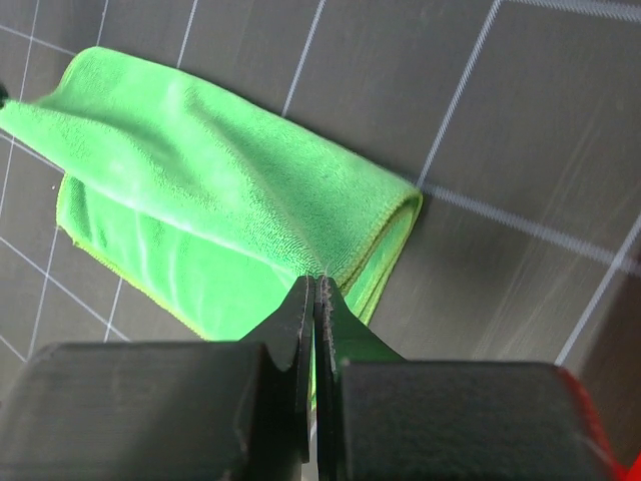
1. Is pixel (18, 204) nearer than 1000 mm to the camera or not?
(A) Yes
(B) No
A
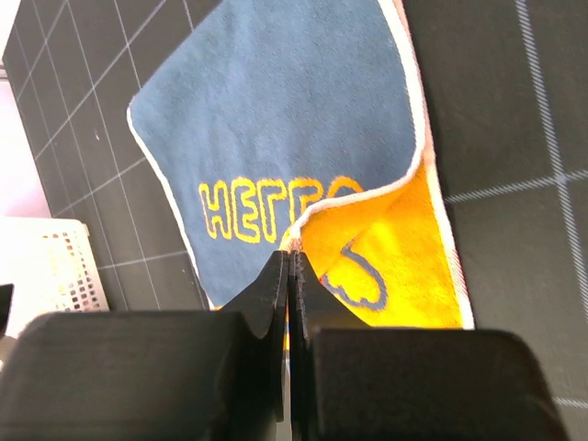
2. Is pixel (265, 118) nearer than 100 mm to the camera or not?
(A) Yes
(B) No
B
